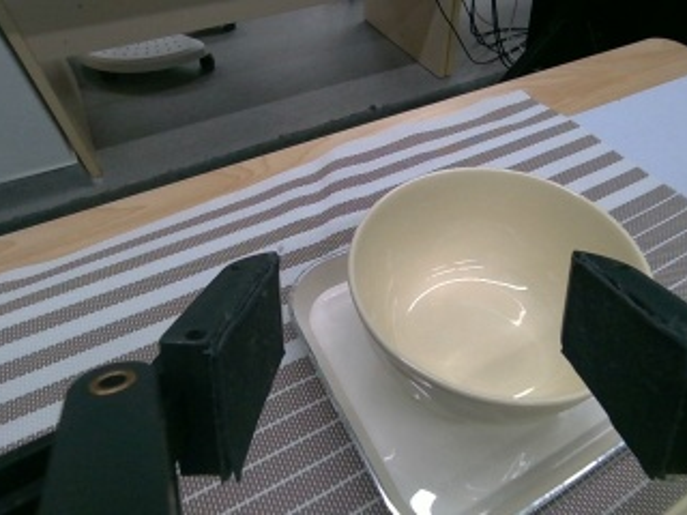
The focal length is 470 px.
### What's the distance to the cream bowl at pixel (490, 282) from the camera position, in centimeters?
25.7 cm

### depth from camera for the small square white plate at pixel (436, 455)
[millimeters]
200 mm

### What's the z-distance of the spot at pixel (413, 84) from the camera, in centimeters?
157.2 cm

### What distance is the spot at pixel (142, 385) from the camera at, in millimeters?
67 mm

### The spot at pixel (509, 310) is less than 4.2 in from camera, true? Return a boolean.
false

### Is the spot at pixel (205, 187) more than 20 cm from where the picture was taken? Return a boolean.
true

